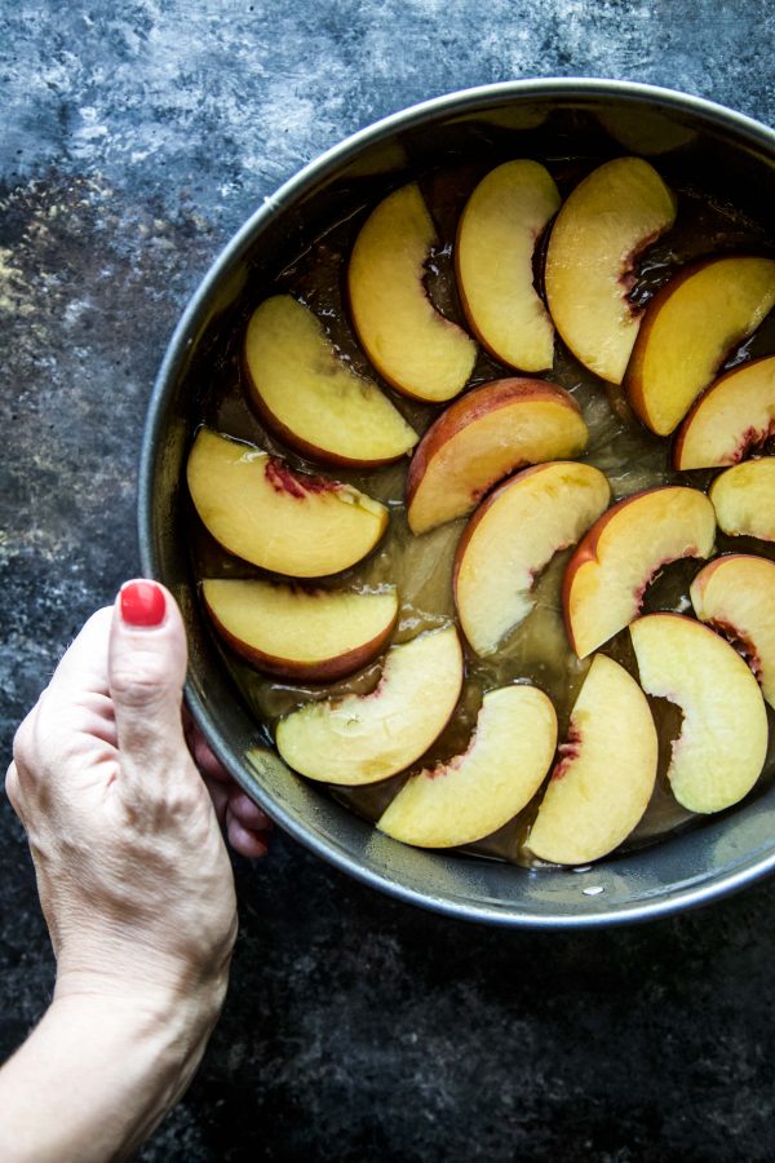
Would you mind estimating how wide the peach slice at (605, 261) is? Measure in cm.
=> Roughly 2.7 centimeters.
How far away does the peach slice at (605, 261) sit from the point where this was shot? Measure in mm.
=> Depth: 514 millimeters.
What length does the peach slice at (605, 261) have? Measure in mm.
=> Around 66 millimeters, longest side.
